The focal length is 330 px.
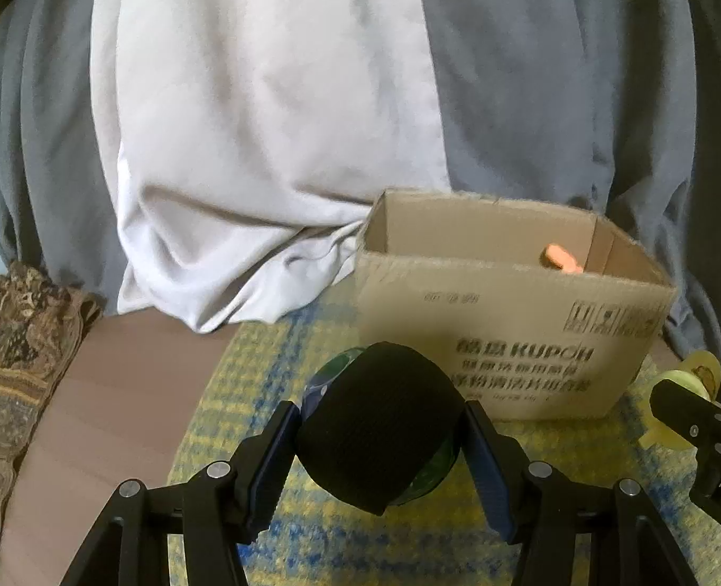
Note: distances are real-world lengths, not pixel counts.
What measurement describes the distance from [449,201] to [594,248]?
6.44 inches

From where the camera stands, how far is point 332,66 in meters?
0.27

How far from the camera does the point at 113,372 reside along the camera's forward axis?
333 millimetres

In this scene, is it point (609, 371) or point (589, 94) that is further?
point (589, 94)

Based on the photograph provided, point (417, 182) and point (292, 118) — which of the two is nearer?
point (292, 118)

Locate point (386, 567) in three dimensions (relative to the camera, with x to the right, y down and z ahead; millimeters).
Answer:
(14, 178, 156)

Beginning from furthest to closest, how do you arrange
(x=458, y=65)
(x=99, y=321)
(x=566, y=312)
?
(x=99, y=321) → (x=458, y=65) → (x=566, y=312)

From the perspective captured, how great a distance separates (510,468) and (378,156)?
0.34 m

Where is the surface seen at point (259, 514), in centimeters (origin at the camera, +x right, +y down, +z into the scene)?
(-2.5, 5.1, 6.1)

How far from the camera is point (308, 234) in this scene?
42.8 centimetres

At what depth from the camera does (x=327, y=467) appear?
0.281 ft

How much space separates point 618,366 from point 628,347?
21mm

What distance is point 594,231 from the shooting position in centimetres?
27.0

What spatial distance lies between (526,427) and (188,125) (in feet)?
1.36

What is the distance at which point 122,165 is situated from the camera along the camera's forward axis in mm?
269

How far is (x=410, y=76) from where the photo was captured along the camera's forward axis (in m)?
0.33

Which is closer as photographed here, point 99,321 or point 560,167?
point 560,167

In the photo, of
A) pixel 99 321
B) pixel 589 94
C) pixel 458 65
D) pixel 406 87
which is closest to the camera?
pixel 589 94

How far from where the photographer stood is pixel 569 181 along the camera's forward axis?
31.0 centimetres

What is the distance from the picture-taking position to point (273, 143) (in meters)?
0.34

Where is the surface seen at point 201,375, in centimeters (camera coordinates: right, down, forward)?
(-17.8, 8.7, 32.1)

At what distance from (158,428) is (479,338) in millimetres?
309

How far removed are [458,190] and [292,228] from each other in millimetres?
226
